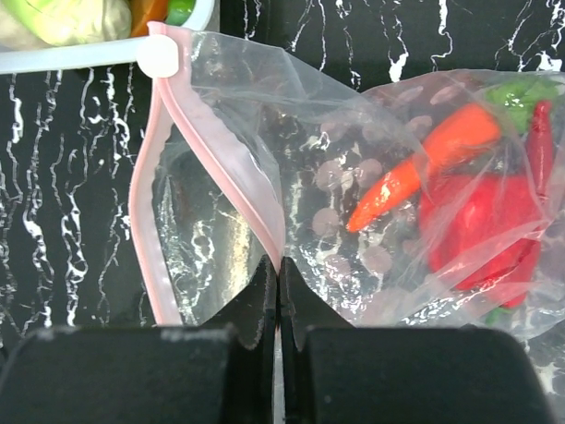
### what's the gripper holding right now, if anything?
the edge of a clear bag

### distance from camera to the red-orange chili @ 541,150? Answer in inches.
about 11.5 inches

### From where the camera stands, is the red pepper @ 477,224 or the surface at 268,31 closer?
the red pepper @ 477,224

### Estimate the camera's range to the surface at 89,41. Answer in inches.
about 11.7 inches

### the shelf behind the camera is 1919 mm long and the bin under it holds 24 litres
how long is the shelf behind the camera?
1919 mm

### Distance from camera: which is greater, the surface at 260,416 or the surface at 61,21?
the surface at 61,21

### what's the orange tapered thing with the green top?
it looks like a carrot, maybe a toy one.

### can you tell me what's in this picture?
a black gripper pinches the pink-trimmed edge of a clear plastic bag with a carrot and red peppers inside, on a black surface with white veins, next to a light-coloured container of vegetables.

